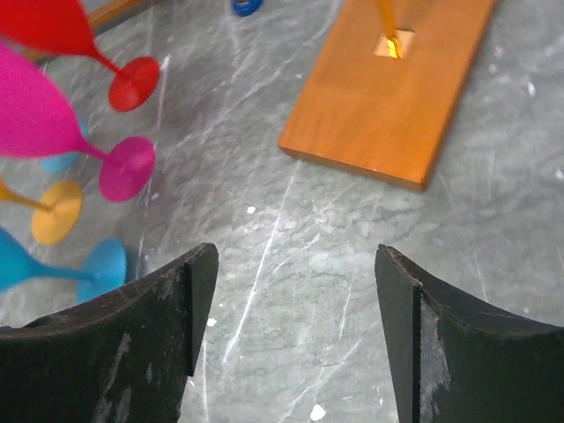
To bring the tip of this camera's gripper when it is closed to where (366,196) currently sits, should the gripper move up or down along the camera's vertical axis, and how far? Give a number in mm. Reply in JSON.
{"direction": "up", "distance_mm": 29}

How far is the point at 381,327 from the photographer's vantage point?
246 millimetres

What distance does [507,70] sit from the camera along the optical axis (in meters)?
0.264

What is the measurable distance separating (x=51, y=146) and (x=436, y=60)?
307 millimetres

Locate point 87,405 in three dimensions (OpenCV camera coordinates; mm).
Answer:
(-32, 32, 65)

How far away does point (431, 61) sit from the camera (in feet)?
0.886

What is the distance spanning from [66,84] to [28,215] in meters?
0.185

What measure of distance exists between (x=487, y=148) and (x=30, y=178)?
0.503m

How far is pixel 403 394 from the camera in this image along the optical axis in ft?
0.314

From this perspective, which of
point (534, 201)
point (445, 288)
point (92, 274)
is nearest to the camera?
point (445, 288)

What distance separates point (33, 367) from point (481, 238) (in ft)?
0.799

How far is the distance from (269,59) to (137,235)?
0.691 ft

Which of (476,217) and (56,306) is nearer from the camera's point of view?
(476,217)

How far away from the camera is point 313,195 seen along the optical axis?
0.301 meters

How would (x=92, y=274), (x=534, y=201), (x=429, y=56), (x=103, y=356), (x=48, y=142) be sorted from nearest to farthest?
(x=103, y=356), (x=534, y=201), (x=429, y=56), (x=48, y=142), (x=92, y=274)

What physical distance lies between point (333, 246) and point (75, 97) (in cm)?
41.1

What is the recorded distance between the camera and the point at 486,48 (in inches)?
10.89

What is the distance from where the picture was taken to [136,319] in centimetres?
8.4

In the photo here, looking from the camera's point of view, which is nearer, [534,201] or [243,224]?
[534,201]

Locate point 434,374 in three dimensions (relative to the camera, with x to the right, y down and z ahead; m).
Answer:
(0.029, 0.031, 0.071)

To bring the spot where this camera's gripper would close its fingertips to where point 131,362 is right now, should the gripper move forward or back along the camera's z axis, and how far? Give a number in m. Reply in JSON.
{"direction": "back", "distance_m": 0.072}

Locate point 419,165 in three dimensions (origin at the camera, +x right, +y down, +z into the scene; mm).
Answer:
(92, -31, 248)

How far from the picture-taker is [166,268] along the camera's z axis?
11.6 cm

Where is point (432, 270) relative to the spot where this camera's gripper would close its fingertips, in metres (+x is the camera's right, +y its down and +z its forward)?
(0.092, 0.020, 0.093)

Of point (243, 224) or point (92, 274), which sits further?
point (92, 274)

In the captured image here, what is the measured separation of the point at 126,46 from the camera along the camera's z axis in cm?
49.2

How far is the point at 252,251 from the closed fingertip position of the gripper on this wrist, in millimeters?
163
